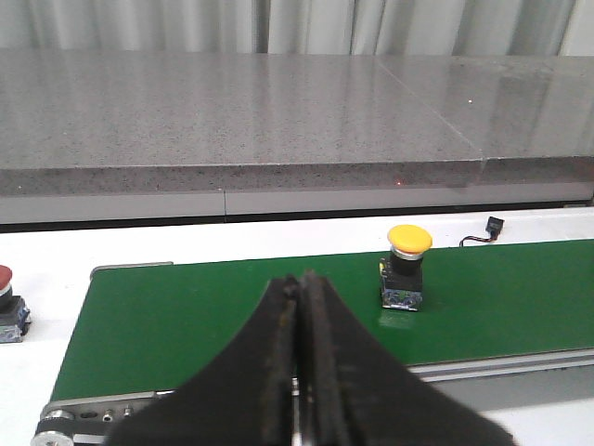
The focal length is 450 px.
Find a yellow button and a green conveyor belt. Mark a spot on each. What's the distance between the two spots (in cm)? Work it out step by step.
Yellow button: at (411, 239), depth ~ 41.7 cm
Green conveyor belt: at (153, 324), depth ~ 39.7 cm
Difference in the image plane ~ 24.0 cm
Depth difference = 41.7 - 39.7 = 2.0 cm
Straight-line distance = sqrt(difference in the image plane**2 + depth difference**2) = sqrt(24.0**2 + 2.0**2) = 24.1 cm
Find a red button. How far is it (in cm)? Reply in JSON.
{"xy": [5, 271], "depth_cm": 43.9}
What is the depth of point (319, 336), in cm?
8.6
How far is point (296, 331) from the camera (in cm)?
10.4
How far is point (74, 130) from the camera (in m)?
0.671
